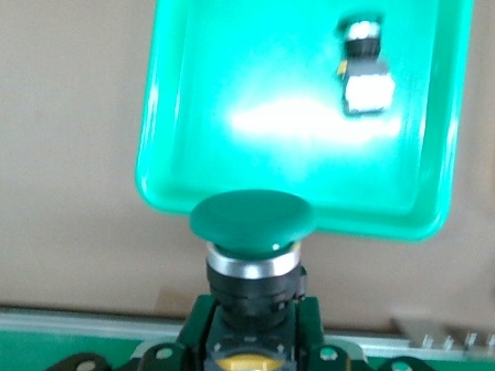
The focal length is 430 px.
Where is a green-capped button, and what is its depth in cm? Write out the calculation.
Pixel: (251, 220)
Endpoints: (189, 224), (313, 224)
Apparent size = 313 - 189 = 124 px
Actual size ≈ 3.9 cm
Distance from the camera = focal length × actual size / apparent size = 430 × 3.9 / 124 = 13.5 cm
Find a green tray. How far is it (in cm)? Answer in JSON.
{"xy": [263, 11], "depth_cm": 36.4}
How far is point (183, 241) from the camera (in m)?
0.366
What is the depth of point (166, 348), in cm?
12.0
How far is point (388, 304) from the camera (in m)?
0.362
